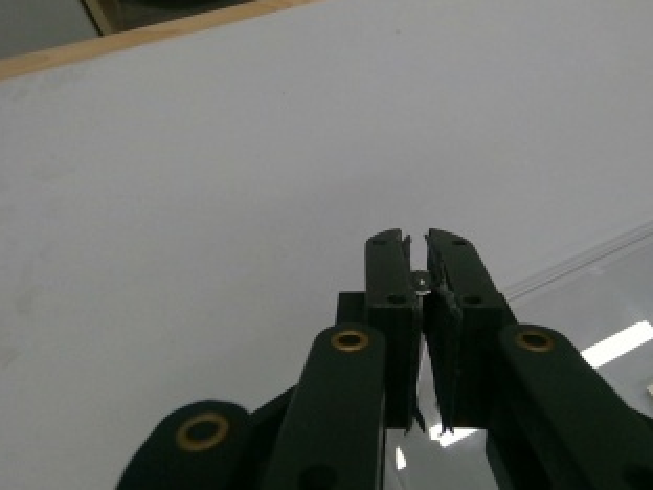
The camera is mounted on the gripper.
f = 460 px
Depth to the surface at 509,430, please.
7.0cm.
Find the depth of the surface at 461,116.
21.7cm.
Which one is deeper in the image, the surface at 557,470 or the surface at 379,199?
The surface at 379,199.
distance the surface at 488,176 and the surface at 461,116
4.2cm.
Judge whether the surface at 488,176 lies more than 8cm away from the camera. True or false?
True.
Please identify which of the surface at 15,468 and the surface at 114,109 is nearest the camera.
The surface at 15,468.
